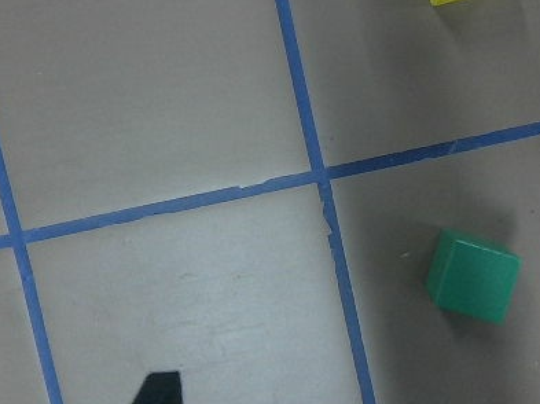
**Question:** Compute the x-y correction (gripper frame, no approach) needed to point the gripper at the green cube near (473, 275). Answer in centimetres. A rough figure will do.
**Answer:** 9cm right, 6cm down

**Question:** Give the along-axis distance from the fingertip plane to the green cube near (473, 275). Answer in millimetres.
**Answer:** Approx. 277mm

